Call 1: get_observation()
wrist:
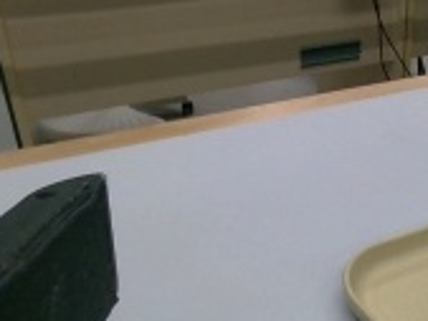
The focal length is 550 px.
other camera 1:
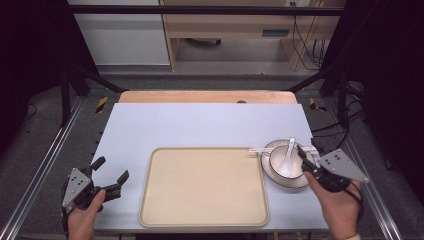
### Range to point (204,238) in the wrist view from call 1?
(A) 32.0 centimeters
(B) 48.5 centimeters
(A)

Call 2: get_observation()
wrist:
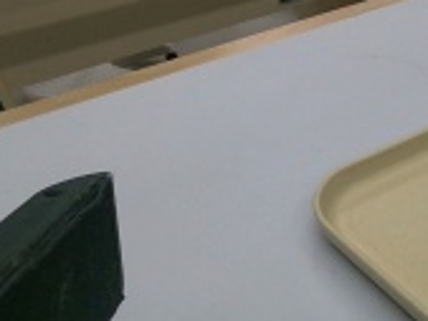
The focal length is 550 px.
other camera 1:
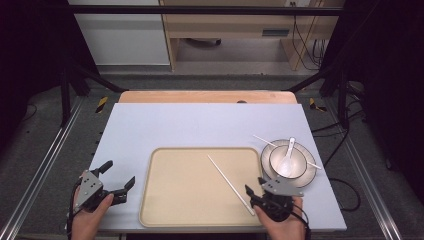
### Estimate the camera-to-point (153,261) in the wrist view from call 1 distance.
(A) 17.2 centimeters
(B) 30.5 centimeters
(B)

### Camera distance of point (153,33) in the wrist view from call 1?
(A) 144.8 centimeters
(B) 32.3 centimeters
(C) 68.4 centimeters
(A)

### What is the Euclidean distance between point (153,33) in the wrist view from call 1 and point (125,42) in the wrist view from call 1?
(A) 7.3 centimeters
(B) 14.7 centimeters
(A)

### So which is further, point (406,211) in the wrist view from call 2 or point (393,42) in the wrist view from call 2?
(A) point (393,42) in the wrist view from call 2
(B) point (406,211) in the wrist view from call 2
(A)

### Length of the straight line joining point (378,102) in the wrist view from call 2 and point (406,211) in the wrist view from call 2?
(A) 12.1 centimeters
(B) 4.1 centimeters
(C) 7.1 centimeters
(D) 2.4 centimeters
(A)

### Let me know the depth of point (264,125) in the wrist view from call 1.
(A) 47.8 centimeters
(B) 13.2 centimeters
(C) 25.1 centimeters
(A)

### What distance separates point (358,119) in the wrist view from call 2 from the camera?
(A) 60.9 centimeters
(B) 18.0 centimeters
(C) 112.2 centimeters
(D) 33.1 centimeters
(D)

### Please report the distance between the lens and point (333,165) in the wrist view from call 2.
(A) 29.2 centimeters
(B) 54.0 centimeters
(A)

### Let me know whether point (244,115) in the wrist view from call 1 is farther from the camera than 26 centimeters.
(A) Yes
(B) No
(A)

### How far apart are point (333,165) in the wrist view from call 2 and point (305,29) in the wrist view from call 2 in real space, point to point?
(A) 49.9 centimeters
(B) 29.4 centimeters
(B)

